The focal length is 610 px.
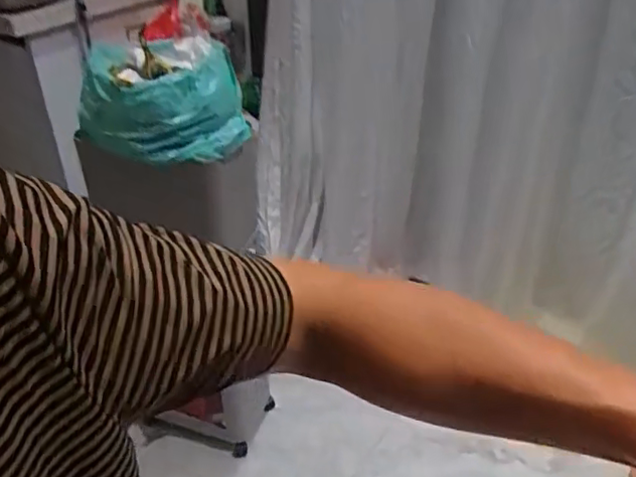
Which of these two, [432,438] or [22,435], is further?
[432,438]

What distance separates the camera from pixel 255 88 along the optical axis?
69.84 inches

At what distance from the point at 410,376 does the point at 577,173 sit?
4.240 ft

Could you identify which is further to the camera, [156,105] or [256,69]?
[256,69]

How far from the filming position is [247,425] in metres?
1.459

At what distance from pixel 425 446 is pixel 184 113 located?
922mm

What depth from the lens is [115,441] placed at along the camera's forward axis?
295 mm

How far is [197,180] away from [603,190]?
988 mm

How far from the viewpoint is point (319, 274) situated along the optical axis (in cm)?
38.6

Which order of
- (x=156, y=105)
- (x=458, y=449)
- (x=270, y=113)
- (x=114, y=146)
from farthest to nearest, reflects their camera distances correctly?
(x=270, y=113) → (x=458, y=449) → (x=114, y=146) → (x=156, y=105)

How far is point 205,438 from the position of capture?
4.692ft

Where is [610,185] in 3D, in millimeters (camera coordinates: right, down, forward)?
(692, -125, 1444)

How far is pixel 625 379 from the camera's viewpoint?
1.055 ft

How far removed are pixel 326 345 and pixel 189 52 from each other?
84.2 cm

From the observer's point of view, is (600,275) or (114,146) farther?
(600,275)

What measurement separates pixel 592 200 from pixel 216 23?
4.041 feet

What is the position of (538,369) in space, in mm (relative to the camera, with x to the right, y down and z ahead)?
(121, 72, 334)

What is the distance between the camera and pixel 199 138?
0.974 metres

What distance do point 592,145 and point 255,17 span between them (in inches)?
36.82

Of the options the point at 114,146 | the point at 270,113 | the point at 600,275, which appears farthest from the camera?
the point at 270,113

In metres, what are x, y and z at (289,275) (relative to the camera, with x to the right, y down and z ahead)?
(-0.018, 0.023, 0.380)

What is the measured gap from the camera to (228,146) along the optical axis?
981 millimetres

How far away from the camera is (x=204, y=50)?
1051 millimetres
